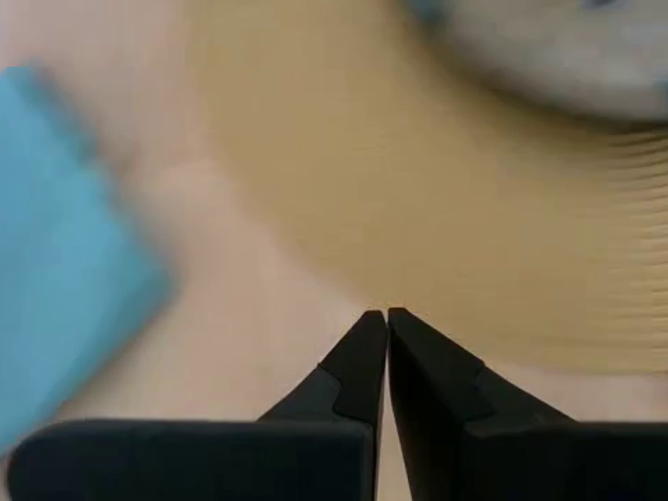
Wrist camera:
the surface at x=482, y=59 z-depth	19.2 cm
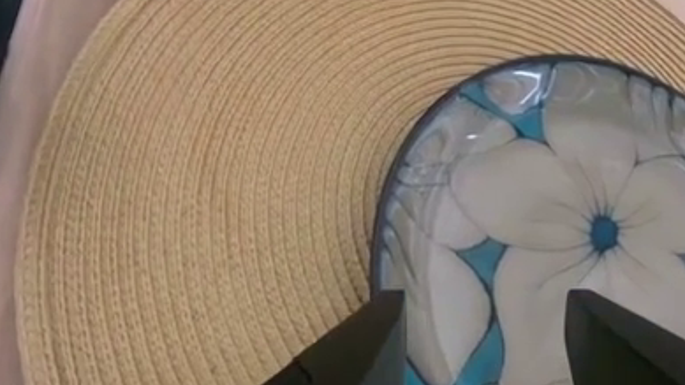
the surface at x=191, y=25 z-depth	24.8 cm
